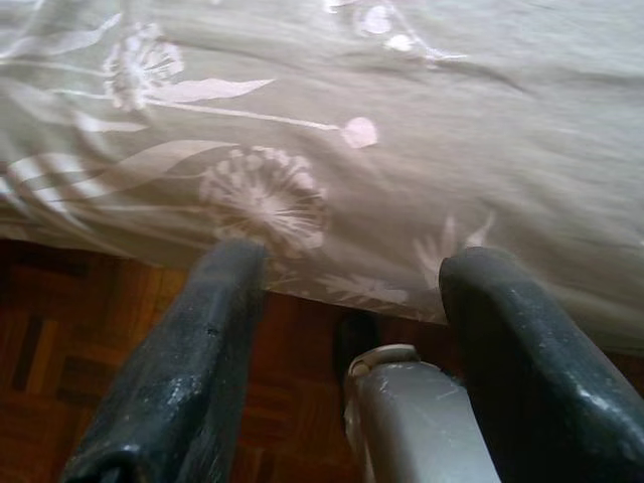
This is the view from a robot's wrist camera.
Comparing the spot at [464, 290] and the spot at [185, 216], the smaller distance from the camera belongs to the spot at [464, 290].
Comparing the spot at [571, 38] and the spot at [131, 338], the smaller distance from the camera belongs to the spot at [571, 38].
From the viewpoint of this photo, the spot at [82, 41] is 27 cm away.
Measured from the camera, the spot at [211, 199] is 27 cm away.
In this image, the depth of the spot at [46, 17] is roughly 27 cm.
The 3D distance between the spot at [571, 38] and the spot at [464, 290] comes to 25 cm.
